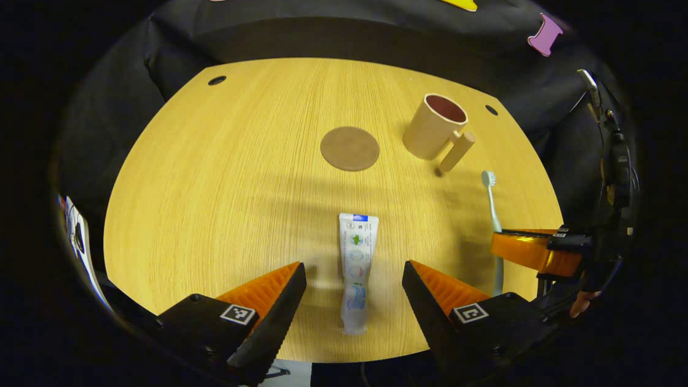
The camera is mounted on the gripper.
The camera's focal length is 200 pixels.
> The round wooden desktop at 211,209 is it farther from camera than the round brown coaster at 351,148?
no
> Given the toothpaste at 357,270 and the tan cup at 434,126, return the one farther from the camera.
the tan cup
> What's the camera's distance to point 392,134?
31.9 cm
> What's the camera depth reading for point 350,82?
38.8 cm
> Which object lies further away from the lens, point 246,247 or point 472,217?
point 472,217
